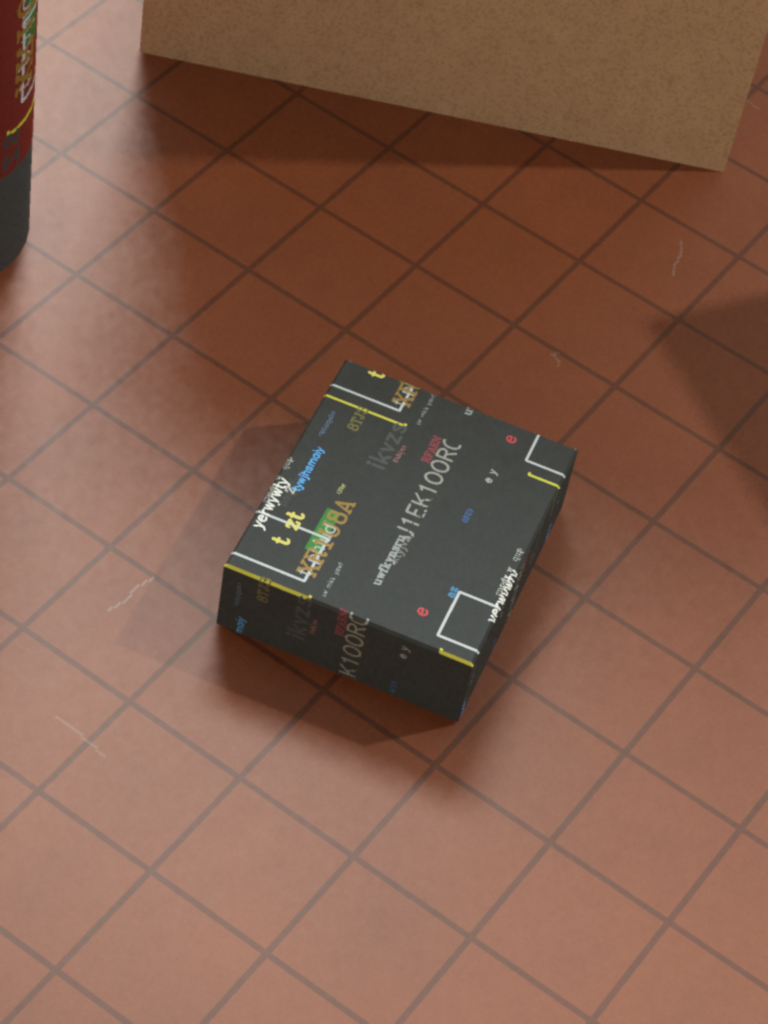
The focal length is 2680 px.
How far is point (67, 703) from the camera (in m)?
0.727
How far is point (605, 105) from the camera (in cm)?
88.3
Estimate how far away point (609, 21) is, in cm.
85.7
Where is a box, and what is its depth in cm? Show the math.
Pixel: (396, 539)
Opposite edges: (272, 485), (522, 588)
Size in pixels = sqrt((522 - 272)^2 + (588 - 485)^2) = 270 px
Real size ≈ 7.6 cm
Distance from the camera = focal length * real size / size in pixels = 2680 * 7.6 / 270 = 75.4 cm
